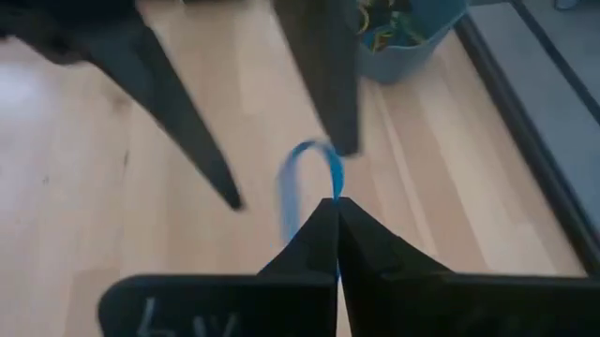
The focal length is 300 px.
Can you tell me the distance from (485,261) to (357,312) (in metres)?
0.32

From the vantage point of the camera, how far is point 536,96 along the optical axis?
4.799 ft

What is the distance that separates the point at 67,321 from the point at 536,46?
7.025 ft

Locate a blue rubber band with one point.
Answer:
(302, 183)

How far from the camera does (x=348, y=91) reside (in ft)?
0.34

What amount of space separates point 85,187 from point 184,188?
4.36 inches

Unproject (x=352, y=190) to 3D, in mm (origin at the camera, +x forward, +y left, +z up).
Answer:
(352, -63, -26)

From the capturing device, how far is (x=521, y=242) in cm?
33.2

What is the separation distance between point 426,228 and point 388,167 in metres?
0.08

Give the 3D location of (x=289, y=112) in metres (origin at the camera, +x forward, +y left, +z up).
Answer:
(0.395, 0.012, 0.071)

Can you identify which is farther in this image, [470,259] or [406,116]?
[406,116]

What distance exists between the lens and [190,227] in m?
0.33

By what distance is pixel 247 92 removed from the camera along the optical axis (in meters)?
0.41

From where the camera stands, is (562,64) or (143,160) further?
(562,64)

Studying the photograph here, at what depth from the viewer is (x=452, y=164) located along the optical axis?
37.1 cm

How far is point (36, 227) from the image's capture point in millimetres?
320

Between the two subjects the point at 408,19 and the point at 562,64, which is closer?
the point at 408,19

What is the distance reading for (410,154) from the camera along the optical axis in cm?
37.5
